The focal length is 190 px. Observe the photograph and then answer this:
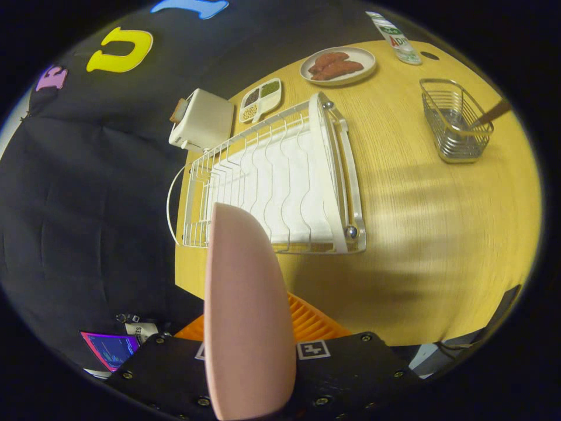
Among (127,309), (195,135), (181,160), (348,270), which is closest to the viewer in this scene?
(348,270)

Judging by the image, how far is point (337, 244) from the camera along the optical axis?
0.17 m

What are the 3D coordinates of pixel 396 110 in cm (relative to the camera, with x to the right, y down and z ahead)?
(19.7, -19.2, 23.3)

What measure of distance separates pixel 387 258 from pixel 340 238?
115mm

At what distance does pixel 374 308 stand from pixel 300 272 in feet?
0.46

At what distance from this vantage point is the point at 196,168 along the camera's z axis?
1.581 feet

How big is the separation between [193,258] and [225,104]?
54.7cm

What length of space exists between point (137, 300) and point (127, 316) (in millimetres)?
122

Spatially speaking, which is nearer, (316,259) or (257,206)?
(316,259)

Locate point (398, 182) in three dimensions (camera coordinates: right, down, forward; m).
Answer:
(0.166, -0.046, 0.230)

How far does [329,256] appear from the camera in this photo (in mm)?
279

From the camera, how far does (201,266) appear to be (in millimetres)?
474

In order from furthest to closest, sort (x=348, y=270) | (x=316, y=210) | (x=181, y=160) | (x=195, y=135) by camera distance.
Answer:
(x=181, y=160) > (x=195, y=135) > (x=316, y=210) > (x=348, y=270)

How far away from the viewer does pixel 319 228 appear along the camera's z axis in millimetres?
288

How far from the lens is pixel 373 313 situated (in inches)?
8.39

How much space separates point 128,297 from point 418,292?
42.34 inches

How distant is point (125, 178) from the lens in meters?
0.69

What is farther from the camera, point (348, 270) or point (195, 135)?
point (195, 135)

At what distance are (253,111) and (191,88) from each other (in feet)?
1.00

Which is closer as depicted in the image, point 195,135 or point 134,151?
point 195,135

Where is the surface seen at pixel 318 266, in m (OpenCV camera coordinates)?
(0.062, 0.100, 0.287)

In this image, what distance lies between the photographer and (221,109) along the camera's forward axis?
47.6cm

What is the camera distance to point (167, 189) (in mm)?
872
